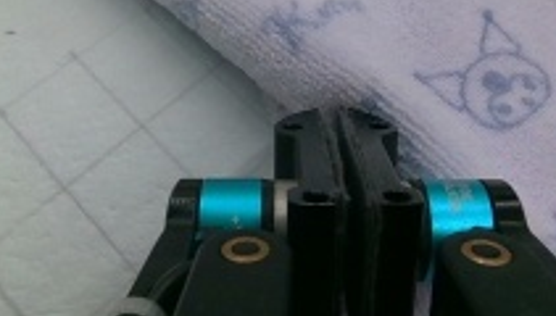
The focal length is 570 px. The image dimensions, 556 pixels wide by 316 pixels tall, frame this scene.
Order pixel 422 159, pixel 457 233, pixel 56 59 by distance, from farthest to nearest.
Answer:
1. pixel 56 59
2. pixel 422 159
3. pixel 457 233

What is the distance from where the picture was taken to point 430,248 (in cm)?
7.9

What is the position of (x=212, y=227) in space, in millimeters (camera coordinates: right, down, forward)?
(-9, 10, 82)

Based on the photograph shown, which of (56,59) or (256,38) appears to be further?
(56,59)

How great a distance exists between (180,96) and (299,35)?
3.3cm

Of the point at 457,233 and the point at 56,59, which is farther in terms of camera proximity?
the point at 56,59

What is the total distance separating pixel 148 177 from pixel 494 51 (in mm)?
73

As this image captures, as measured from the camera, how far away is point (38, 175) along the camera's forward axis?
11.6 cm

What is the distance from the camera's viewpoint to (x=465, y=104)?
0.343ft

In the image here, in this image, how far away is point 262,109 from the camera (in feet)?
0.349

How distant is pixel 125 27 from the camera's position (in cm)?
13.1

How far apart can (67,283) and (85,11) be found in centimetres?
6.3

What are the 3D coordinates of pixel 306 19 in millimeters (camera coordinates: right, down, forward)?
(5, -26, 107)

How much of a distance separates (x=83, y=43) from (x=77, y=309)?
5.9 centimetres

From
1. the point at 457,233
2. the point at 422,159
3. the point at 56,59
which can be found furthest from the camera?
the point at 56,59

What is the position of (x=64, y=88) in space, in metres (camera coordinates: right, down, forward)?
(-0.047, -0.015, 0.124)

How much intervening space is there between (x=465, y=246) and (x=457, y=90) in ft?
0.139

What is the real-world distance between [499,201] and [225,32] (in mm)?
59

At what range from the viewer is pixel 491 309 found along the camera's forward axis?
62 millimetres

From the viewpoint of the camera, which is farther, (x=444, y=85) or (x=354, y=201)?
(x=444, y=85)

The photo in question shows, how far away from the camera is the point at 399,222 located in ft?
0.249

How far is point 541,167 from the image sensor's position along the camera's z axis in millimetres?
99

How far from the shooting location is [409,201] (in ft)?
0.252
